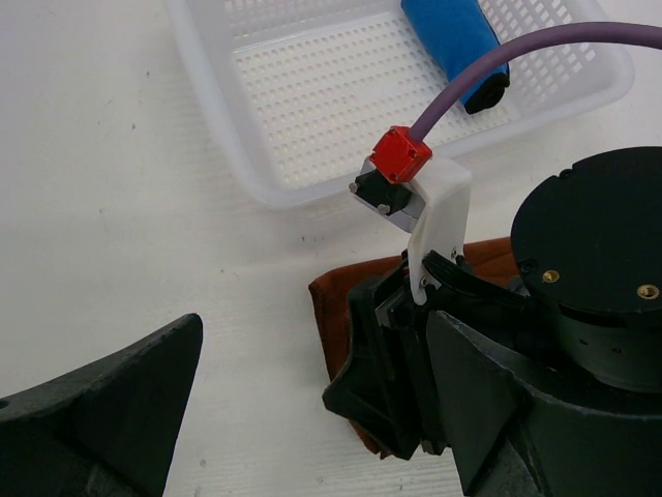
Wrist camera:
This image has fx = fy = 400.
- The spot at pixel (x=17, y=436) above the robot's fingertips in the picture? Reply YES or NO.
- NO
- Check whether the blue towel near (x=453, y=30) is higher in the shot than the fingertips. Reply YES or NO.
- YES
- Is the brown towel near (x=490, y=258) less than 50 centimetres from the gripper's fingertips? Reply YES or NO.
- YES
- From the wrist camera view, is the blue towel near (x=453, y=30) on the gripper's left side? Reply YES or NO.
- NO
